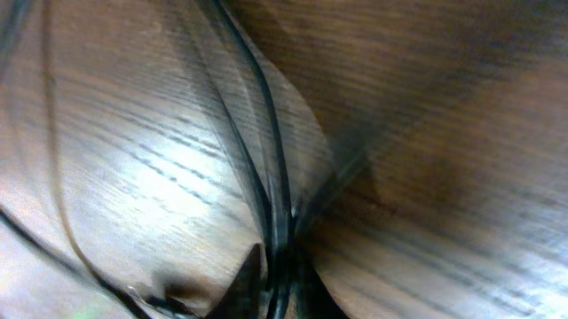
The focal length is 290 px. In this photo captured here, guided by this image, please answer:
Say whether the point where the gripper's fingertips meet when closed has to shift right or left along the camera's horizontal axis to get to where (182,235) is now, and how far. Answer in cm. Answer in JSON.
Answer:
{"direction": "left", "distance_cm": 4.3}

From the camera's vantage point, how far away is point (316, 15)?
7.4 centimetres

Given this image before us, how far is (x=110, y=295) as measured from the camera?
176 millimetres

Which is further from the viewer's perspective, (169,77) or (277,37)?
(169,77)

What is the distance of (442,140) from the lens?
69mm

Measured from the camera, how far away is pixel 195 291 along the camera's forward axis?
13.3 centimetres

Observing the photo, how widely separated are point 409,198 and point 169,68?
0.294 ft

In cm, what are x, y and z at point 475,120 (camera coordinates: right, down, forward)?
(4.4, -0.8, 6.5)

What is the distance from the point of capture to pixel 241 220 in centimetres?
10.7

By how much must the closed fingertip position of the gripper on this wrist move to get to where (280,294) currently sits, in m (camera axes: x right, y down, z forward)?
(0.000, 0.016, 0.012)

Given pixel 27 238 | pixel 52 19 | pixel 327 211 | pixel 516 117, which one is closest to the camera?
pixel 516 117

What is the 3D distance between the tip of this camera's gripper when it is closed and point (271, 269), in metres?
0.013

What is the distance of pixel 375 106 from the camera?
74mm

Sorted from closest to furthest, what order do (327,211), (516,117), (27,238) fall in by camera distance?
(516,117), (327,211), (27,238)

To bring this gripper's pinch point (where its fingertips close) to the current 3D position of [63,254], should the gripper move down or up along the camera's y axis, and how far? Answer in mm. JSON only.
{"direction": "down", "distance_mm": 30}

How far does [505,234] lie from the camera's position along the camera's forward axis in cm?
6.8

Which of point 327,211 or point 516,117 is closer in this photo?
point 516,117

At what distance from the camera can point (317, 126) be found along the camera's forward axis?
0.272ft

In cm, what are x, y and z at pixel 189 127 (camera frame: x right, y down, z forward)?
(-3.4, -1.1, 10.6)

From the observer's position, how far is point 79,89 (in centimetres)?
13.1

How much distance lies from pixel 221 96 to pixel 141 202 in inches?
2.82

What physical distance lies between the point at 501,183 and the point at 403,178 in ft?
0.070

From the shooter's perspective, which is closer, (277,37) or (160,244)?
(277,37)

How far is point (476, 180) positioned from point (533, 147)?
0.013 metres

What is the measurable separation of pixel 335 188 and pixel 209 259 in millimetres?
68

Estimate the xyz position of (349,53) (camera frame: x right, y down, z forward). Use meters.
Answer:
(0.017, -0.027, 0.073)

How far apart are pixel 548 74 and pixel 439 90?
0.75 inches
